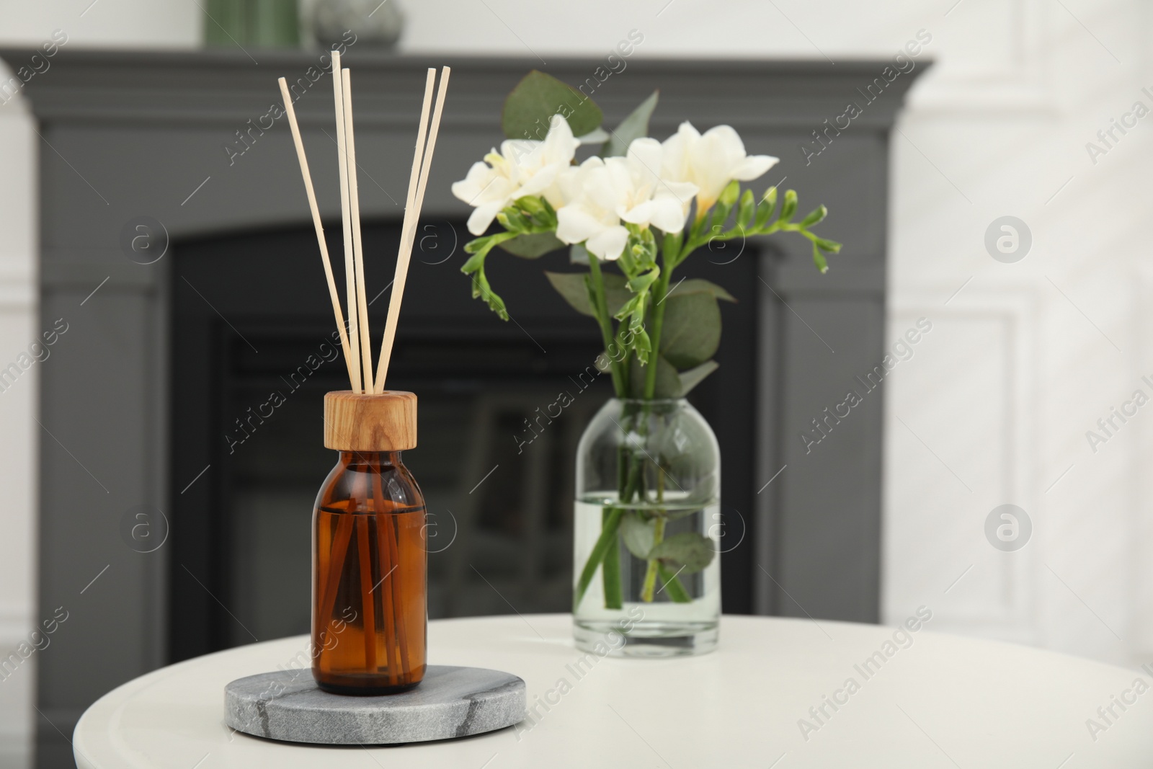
<question>Estimate the physical length of the amber glass bottle seen at column 368, row 550 from the picture. Measure in centimetres. Just the number.</question>
<answer>12.5</answer>
<question>Check whether the bouquet of white flowers seen at column 628, row 302 measures more than 40 cm from side to side. (yes/no)</question>
<answer>no</answer>
<question>Please work out how wide the glass vase seen at column 647, row 532 is. Measure in centimetres. Just the number.</question>
<answer>7.2</answer>
<question>the glass vase seen at column 647, row 532 vs the reed diffuser stick seen at column 346, row 221, which is further away</question>
<answer>glass vase</answer>
<question>Roughly how long would you say the bouquet of white flowers seen at column 628, row 302 is in centimetres? Just the number.</question>
<answer>25.7</answer>
<question>Tell me how wide the amber glass bottle seen at column 368, row 550 is. Measure in centimetres. Just the number.</question>
<answer>4.7</answer>
<question>The glass vase seen at column 647, row 532 — real length in centimetres? Just the number.</question>
<answer>12.7</answer>
